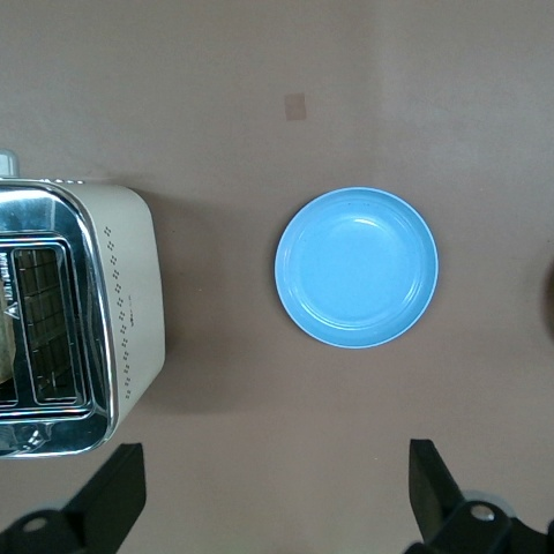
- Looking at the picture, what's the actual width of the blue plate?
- 0.200 metres
